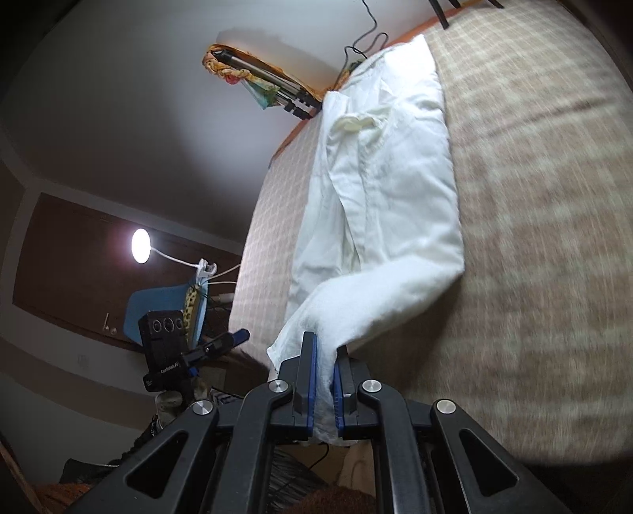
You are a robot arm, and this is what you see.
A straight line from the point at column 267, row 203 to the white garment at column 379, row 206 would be 44 centimeters long.
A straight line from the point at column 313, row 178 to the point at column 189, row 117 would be 64 centimeters long.
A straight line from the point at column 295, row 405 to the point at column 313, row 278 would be 23 centimeters long.
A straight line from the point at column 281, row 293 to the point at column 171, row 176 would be 106 centimeters long.
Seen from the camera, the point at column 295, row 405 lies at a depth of 7 centimeters.
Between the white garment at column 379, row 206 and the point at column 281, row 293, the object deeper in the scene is the point at column 281, row 293.
